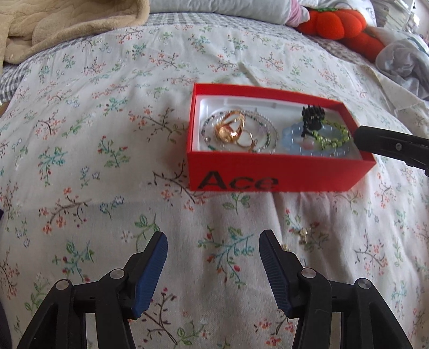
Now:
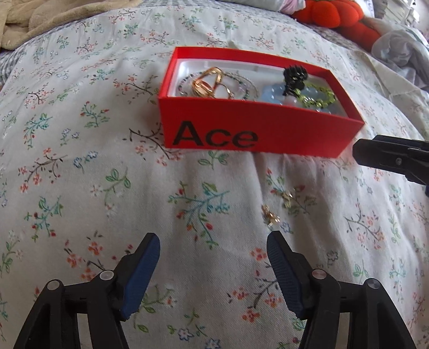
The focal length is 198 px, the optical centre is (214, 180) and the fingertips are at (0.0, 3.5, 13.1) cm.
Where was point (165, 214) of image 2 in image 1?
[196, 258]
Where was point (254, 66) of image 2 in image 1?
[272, 103]
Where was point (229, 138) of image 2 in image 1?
[252, 183]
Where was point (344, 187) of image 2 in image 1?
[353, 221]
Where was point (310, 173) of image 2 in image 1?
[324, 210]
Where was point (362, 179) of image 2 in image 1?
[370, 209]
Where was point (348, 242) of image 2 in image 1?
[356, 273]
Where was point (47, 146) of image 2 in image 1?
[66, 186]
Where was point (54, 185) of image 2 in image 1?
[81, 229]
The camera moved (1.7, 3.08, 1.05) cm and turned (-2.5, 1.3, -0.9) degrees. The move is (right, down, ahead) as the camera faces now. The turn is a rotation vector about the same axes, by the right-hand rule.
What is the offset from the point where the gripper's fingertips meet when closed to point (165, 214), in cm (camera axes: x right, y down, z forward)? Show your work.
Match in image 1: (196, 258)
Lens distortion: too large to triangulate
Depth ≈ 13.9 cm
Right of the camera ≈ -3.6 cm
Down from the camera ≈ 2.5 cm
From the fingertips = (right, down, depth) - fingertips = (-3.6, 2.5, 13.9) - (0.0, 3.5, 13.1) = (-3.6, -1.0, 0.8) cm
Would the fingertips close on that exact spot? maybe
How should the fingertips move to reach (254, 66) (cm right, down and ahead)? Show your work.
Match in image 1: (272, 103)
Lens distortion: too large to triangulate
Depth ≈ 18.3 cm
Right of the camera ≈ 4.3 cm
Down from the camera ≈ -12.2 cm
From the fingertips = (right, down, depth) - fingertips = (4.3, -12.2, 18.3) - (0.0, 3.5, 13.1) = (4.3, -15.7, 5.2) cm
Would the fingertips close on that exact spot? no
